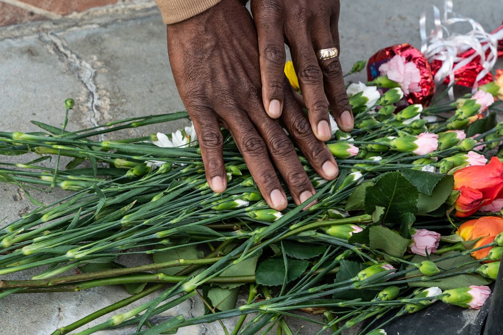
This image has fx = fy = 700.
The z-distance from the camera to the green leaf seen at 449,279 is 553 millimetres.
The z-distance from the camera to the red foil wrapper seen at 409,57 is 753 millimetres.
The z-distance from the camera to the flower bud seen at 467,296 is 531 millimetres.
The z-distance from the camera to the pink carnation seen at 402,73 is 715 millimetres.
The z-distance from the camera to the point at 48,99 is 754 millimetres.
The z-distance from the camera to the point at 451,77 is 819 millimetres.
